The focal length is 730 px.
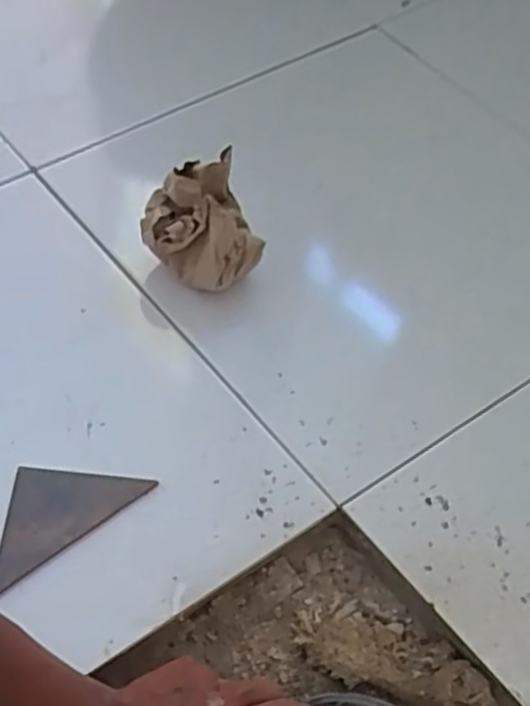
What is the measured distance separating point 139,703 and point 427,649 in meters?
0.240

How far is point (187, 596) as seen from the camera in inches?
21.37

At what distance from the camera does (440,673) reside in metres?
0.552

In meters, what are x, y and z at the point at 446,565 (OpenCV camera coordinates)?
(0.147, 0.176, 0.593)

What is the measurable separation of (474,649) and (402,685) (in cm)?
6.1

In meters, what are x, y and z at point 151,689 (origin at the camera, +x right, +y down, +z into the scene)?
(-0.078, 0.236, 0.474)

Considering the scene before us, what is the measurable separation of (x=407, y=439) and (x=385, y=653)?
19.1 centimetres

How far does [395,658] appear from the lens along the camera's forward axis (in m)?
0.562

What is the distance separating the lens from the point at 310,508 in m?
0.613

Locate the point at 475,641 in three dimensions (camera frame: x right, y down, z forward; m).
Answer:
(0.164, 0.225, 0.555)

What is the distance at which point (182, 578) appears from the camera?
1.807 ft

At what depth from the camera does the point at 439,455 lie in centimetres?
66.5

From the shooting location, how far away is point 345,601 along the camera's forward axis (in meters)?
0.610

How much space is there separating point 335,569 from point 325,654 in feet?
0.264

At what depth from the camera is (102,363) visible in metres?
0.681

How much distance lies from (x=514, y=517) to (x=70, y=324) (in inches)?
17.11

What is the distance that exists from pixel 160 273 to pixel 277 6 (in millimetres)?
721

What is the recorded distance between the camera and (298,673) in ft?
1.850
